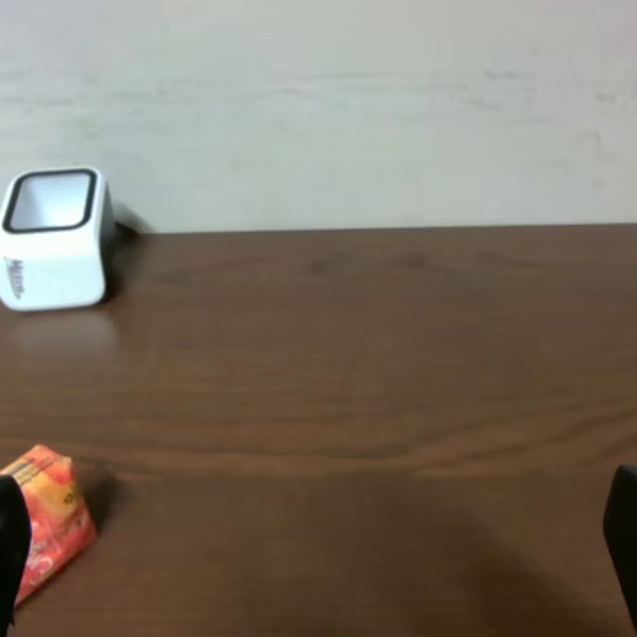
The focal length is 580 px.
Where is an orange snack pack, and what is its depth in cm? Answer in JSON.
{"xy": [41, 471], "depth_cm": 24.8}
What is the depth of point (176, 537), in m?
0.280
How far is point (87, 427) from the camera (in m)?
0.350
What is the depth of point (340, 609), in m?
0.245
